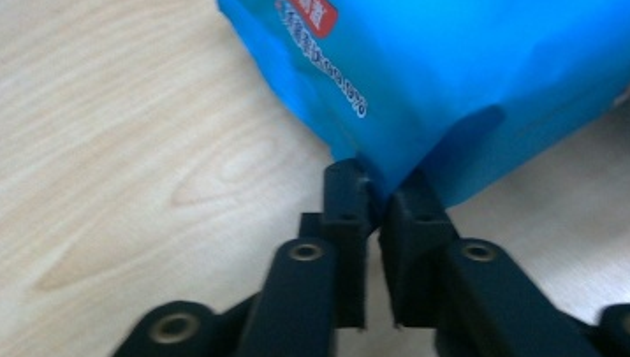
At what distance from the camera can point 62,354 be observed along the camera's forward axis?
13.2 centimetres

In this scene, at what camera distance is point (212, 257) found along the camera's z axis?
0.133 meters

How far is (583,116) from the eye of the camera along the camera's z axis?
3.44 inches

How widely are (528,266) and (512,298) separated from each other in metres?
0.066

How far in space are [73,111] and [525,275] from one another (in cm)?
18.5

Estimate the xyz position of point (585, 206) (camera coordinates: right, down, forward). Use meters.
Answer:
(0.085, 0.009, 0.116)

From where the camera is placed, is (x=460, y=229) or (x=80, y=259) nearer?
(x=460, y=229)

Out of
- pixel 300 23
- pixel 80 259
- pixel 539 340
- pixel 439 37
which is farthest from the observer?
pixel 80 259

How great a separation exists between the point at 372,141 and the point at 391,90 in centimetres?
1.5

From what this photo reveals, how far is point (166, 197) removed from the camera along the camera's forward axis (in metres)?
0.146

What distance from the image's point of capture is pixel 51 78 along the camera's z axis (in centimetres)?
18.3

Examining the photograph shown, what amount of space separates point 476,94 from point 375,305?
75 mm

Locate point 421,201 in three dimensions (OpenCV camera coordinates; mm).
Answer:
(24, 5, 83)

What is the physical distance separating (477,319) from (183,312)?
0.153 ft

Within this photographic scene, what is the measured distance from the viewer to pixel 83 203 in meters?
0.153

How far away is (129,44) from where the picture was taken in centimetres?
18.1

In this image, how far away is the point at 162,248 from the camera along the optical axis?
13.9 cm

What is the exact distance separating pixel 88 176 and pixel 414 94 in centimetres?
13.9

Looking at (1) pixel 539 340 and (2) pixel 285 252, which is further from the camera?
(2) pixel 285 252

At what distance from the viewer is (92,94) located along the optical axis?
0.571 ft

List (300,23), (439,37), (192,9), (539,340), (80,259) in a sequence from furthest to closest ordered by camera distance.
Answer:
(192,9)
(80,259)
(300,23)
(439,37)
(539,340)

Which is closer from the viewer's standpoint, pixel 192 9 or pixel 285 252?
pixel 285 252

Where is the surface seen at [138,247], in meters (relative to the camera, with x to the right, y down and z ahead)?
(-0.064, 0.025, 0.141)
